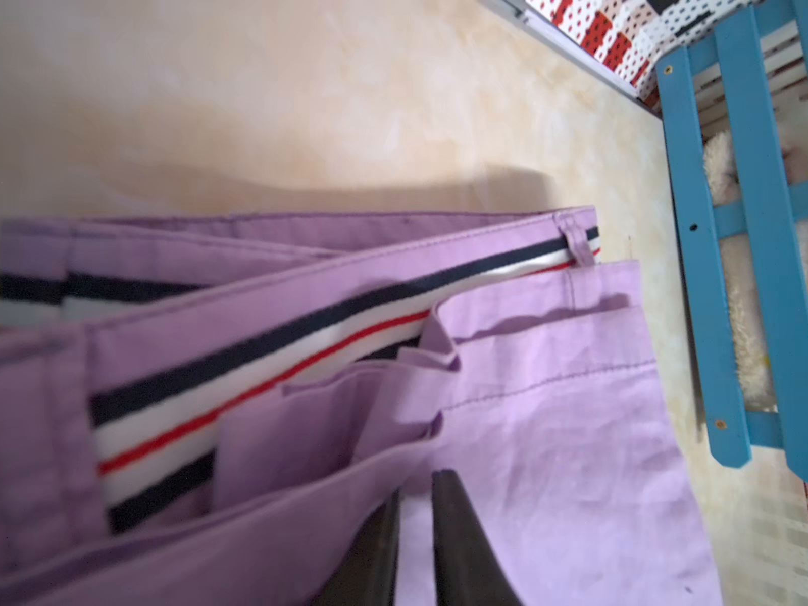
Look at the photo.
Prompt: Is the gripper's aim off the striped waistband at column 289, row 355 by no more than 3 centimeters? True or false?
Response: false

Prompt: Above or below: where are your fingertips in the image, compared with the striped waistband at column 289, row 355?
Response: below

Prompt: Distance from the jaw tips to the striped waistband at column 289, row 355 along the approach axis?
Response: ~1.1 centimeters

